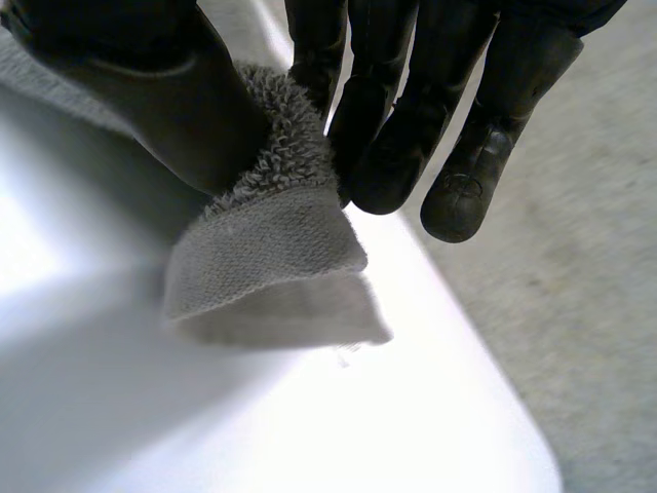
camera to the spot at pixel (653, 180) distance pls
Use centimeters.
47.6
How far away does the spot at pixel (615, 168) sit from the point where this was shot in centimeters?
49.2
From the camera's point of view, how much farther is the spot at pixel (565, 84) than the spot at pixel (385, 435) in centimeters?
19.7
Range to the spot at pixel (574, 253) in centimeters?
52.6
